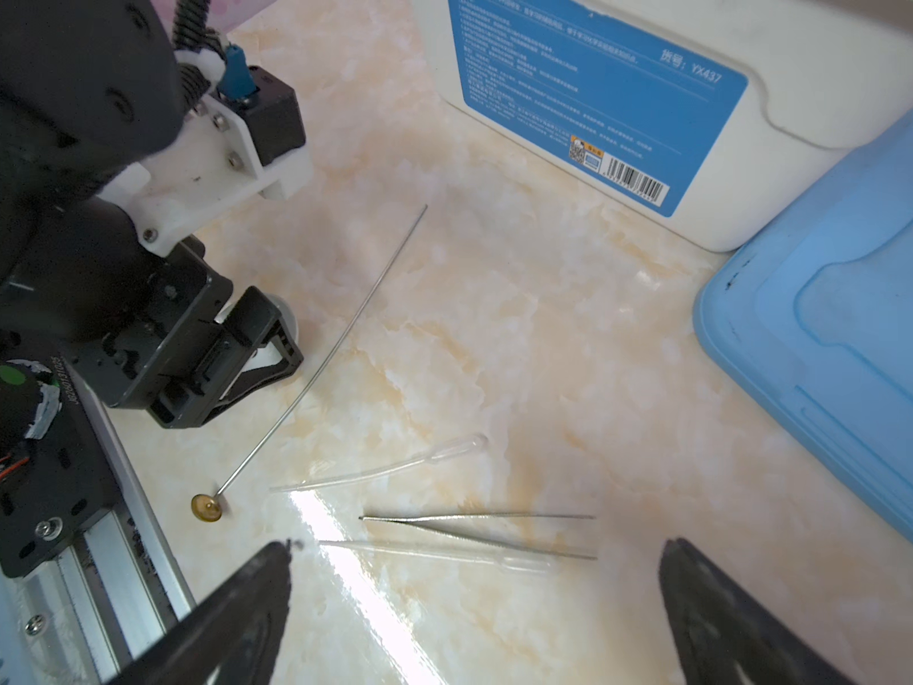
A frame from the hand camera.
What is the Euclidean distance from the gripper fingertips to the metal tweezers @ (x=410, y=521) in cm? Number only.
15.3
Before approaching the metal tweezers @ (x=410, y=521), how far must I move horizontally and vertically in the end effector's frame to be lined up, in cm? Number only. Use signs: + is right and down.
[-3.6, 10.8]
